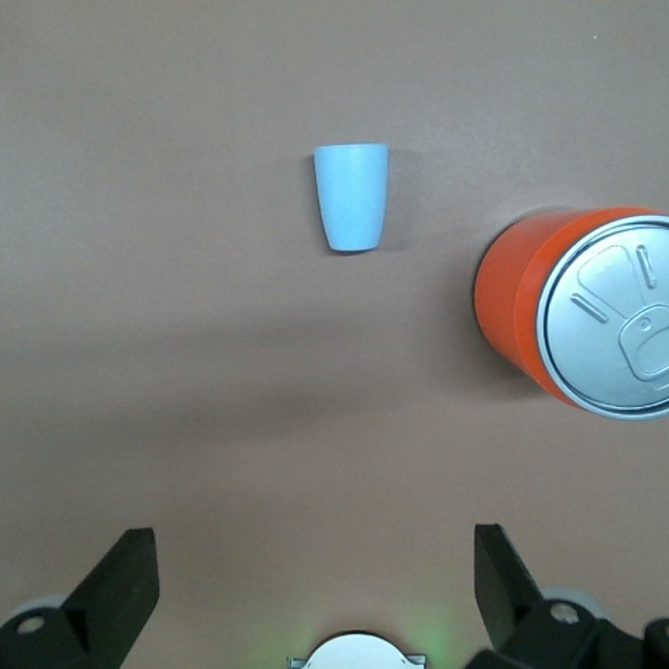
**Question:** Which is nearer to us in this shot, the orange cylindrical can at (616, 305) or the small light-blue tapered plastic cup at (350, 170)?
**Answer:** the orange cylindrical can

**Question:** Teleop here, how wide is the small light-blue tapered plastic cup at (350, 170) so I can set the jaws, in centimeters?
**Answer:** 7.0 cm

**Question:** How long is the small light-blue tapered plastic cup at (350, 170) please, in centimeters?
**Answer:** 10.8 cm

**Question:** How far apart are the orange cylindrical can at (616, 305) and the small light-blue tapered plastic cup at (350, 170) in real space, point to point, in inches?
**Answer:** 11.0 in

